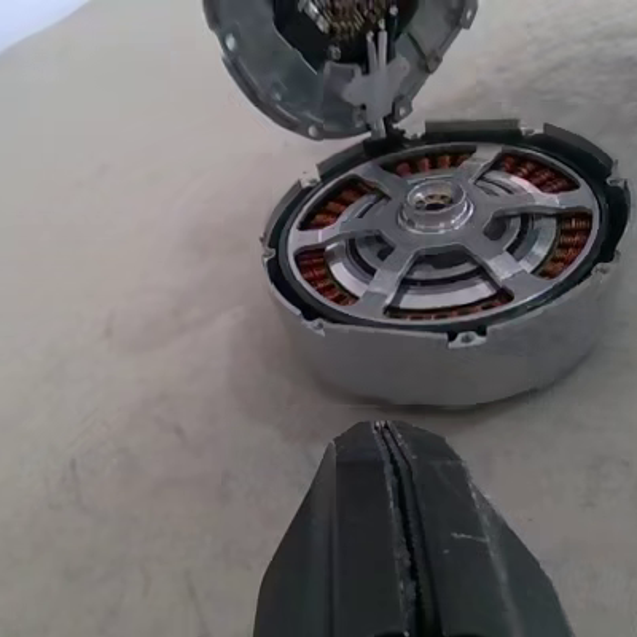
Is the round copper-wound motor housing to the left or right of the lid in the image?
right
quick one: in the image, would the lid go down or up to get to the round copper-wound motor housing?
down
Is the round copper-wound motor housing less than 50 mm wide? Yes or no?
no
